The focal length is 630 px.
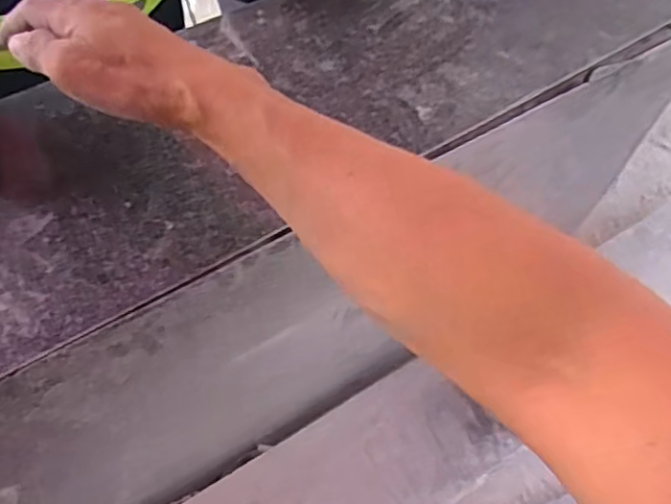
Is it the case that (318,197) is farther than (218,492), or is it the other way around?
(218,492)

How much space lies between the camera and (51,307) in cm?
35.5

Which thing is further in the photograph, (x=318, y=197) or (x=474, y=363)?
(x=318, y=197)

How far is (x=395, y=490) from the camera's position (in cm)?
65.5

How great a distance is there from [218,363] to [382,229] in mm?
239

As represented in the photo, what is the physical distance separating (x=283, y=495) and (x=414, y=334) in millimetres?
404

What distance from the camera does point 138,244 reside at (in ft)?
1.287

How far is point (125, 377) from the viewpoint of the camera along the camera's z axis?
40.6cm

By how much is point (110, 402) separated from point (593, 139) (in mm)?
514

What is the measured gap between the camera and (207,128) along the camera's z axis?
1.162 feet

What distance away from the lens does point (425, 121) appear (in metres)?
0.496

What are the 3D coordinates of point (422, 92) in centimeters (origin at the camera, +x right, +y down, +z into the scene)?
(6.5, -12.2, 51.6)

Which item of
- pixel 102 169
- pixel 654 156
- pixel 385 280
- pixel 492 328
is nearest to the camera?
pixel 492 328

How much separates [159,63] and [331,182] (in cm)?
12.6

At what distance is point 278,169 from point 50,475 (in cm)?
29.9

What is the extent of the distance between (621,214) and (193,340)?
2.817 ft

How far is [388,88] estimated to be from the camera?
1.687ft

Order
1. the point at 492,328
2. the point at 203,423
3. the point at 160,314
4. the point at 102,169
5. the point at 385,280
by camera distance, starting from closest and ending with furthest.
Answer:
the point at 492,328 → the point at 385,280 → the point at 160,314 → the point at 102,169 → the point at 203,423

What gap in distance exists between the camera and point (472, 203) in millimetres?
282

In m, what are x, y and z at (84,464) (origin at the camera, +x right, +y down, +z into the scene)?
(-0.197, 0.166, 0.460)

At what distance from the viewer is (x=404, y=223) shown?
291 millimetres

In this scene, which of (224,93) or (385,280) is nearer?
(385,280)

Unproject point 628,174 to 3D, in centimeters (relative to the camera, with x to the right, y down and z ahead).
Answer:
(47.7, -12.3, 113.0)
